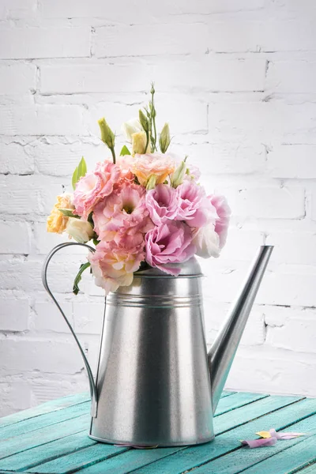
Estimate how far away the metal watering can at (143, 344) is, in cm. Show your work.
Edge pixels: (41, 277), (262, 277)
Physical size ≈ 26.6 cm
Apparent size = 262 - 41 = 221 px
Focal length ≈ 1230 px
Depth = focal length · physical size / apparent size = 1230 · 26.6 / 221 = 148.0 cm
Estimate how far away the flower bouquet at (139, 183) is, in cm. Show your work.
Edge pixels: (98, 120), (188, 260)
Physical size ≈ 19.7 cm
Apparent size = √((188 - 98)² + (260 - 120)²) = 166 px
Depth = focal length · physical size / apparent size = 1230 · 19.7 / 166 = 146.0 cm
